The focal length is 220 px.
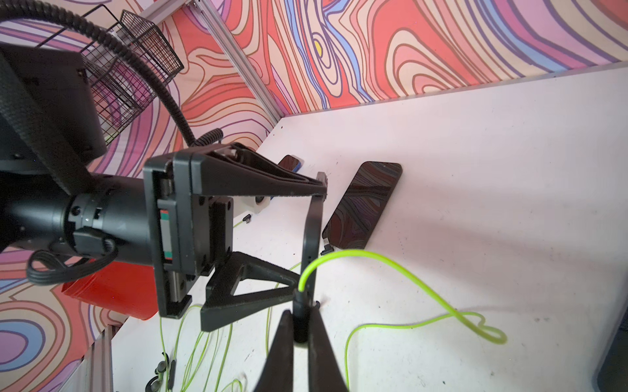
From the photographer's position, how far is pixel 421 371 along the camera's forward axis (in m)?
0.20

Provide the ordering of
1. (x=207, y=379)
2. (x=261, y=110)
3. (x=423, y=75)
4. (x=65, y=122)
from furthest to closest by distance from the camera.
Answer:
(x=261, y=110) > (x=423, y=75) > (x=207, y=379) > (x=65, y=122)

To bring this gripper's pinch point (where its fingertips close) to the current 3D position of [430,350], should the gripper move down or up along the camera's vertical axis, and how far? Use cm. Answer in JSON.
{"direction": "down", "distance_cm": 8.2}

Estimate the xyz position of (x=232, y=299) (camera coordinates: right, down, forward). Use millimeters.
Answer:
(-52, 70, 160)

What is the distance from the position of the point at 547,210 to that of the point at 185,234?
1.058 feet

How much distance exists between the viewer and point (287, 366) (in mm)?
64

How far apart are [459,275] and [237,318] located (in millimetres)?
216

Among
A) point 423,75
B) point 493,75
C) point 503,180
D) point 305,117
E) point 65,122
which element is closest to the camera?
point 65,122

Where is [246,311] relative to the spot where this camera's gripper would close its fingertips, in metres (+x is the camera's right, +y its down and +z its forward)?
(-0.042, 0.028, 0.065)

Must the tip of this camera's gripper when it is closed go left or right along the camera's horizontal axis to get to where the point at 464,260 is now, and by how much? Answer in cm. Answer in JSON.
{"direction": "right", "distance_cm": 16.7}

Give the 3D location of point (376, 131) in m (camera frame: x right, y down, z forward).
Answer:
(0.144, -0.118, 0.433)

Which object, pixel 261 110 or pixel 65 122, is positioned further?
pixel 261 110

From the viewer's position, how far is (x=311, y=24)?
48.1 cm

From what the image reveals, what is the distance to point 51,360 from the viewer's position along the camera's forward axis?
48.5 cm

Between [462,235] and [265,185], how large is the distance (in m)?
0.23

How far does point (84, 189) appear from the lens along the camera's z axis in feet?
0.48

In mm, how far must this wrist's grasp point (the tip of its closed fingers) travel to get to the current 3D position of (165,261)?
101

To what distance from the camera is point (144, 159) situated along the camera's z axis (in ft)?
1.83

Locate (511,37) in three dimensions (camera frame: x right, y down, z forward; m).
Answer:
(0.301, -0.213, 0.316)

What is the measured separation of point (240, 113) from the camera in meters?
0.70

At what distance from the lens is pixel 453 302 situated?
8.40 inches

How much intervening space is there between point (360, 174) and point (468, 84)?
0.25 meters

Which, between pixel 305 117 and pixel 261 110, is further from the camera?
pixel 261 110

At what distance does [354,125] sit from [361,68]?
0.388ft

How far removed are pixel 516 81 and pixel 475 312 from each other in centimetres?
33.9

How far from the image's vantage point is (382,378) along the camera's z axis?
20.9 centimetres

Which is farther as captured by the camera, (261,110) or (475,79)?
(261,110)
